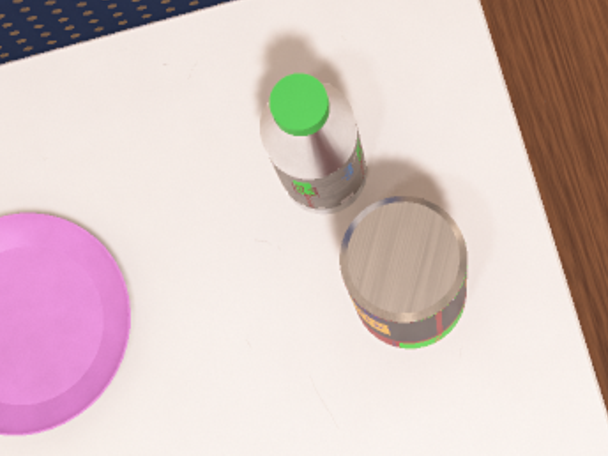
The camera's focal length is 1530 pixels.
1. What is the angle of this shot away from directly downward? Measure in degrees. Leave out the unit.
12
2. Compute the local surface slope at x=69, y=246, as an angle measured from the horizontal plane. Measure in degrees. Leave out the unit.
25
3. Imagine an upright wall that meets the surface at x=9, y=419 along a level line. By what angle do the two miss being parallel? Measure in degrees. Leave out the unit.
62
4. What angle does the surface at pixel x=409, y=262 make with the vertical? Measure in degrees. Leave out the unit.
90
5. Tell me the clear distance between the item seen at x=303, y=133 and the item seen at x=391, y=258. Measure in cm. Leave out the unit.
3.1
